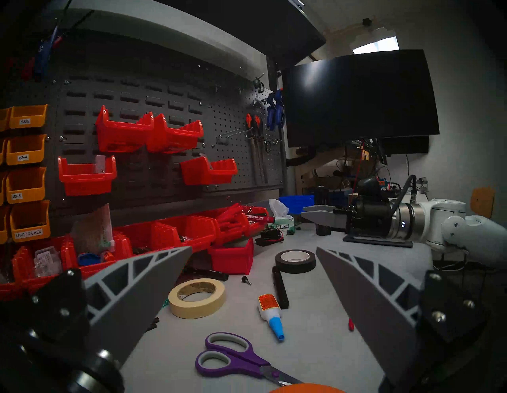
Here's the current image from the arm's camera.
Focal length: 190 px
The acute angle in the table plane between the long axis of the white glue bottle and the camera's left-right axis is 79°.
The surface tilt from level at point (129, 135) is 36°.
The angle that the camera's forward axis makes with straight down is 86°.
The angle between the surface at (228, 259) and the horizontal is 82°.
